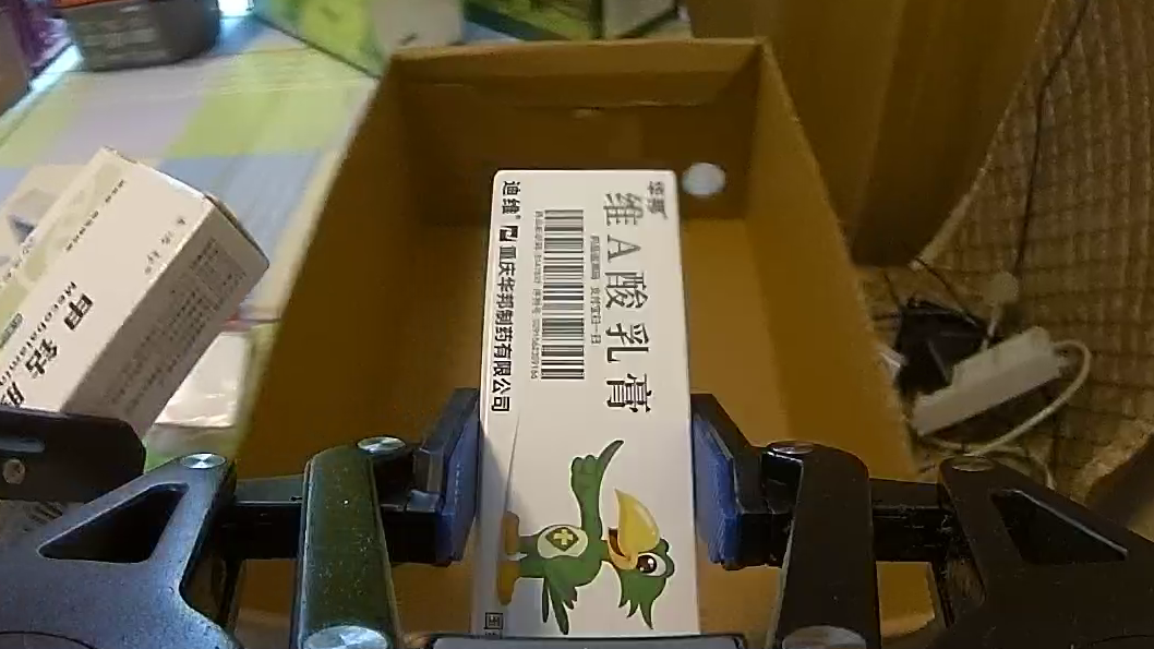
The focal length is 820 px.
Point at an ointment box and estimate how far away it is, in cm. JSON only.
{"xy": [587, 379], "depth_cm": 13.4}
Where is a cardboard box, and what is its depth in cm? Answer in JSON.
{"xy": [587, 83], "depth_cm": 45.7}
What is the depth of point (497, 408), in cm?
13.2
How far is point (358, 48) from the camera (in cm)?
67.1
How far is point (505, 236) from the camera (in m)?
0.150
